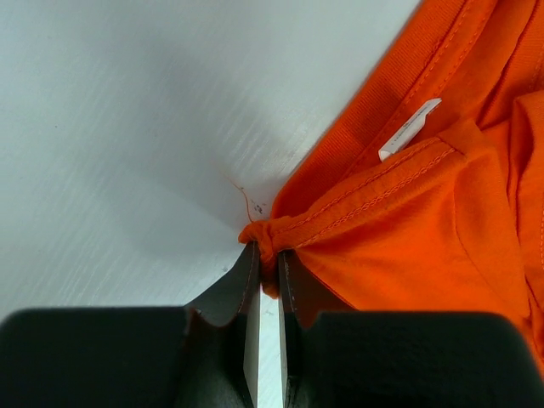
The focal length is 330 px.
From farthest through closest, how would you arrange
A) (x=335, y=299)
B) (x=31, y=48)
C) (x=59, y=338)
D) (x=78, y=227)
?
(x=78, y=227), (x=31, y=48), (x=335, y=299), (x=59, y=338)

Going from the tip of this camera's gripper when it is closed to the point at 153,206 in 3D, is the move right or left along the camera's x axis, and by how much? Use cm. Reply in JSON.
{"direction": "left", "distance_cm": 4.8}

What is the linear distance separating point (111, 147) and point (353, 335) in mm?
134

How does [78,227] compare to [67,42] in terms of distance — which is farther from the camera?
[78,227]

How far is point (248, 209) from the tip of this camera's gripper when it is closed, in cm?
2.0

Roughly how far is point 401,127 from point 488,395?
127 millimetres

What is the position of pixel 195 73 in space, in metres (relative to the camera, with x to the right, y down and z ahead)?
(-0.028, -0.056, 0.132)

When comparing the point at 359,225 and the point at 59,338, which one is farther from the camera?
the point at 359,225

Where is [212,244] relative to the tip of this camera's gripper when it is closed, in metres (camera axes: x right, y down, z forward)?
(-0.023, -0.003, 0.006)

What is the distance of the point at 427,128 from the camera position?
143mm

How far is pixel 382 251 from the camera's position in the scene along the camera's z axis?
0.497 feet

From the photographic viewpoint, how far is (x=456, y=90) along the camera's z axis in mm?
138

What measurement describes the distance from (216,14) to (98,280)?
12.7 cm

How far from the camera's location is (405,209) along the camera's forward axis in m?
0.146

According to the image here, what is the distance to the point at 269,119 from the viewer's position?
140 mm

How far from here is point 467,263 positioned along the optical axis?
0.163 metres

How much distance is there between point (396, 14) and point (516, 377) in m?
0.146

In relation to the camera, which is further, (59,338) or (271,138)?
(271,138)

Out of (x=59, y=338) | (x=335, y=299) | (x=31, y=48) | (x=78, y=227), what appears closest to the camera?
(x=59, y=338)

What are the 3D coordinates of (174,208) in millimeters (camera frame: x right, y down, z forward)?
(-40, -2, 148)

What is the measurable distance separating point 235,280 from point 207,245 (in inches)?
2.37

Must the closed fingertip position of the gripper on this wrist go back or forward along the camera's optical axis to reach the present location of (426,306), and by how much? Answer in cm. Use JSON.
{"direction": "forward", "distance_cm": 2.3}

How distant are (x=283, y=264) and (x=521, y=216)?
0.432 ft

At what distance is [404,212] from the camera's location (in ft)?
0.479

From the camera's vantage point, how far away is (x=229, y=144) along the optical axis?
0.142m

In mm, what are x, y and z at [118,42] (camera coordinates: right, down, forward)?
(-56, -66, 126)

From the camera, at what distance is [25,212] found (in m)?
0.141
